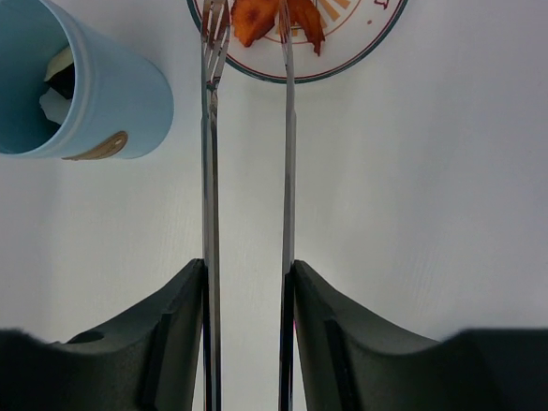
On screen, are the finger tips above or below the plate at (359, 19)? Below
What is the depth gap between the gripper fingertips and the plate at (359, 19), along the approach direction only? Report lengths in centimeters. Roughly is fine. About 26 cm
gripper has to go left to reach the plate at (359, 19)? No
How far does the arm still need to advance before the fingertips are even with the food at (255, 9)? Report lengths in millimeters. About 266 mm
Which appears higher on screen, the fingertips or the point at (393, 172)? The point at (393, 172)
